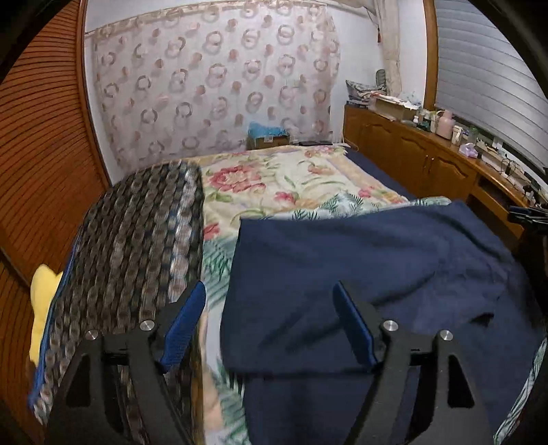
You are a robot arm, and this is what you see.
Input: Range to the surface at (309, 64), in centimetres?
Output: 145.6 centimetres
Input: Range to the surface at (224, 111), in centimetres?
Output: 160.7 centimetres
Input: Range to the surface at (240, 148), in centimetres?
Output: 186.4 centimetres
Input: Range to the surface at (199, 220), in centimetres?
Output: 19.7 centimetres
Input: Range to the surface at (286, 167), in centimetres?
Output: 108.3 centimetres
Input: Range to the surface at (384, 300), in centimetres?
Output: 20.4 centimetres
